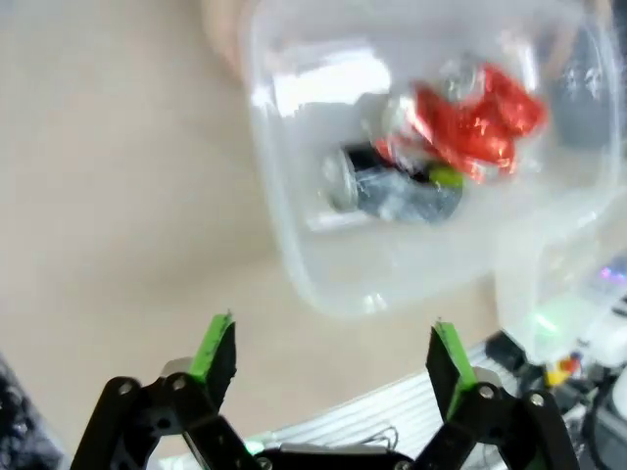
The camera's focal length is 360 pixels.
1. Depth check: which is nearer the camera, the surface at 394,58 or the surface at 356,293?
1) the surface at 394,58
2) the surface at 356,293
1
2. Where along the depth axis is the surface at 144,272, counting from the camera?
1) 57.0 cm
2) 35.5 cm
2
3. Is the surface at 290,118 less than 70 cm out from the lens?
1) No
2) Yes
2
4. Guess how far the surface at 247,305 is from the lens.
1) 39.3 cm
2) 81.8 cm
1
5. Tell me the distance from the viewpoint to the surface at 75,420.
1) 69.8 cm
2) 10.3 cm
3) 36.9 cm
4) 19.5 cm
3
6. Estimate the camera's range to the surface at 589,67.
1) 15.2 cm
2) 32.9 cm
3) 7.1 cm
2
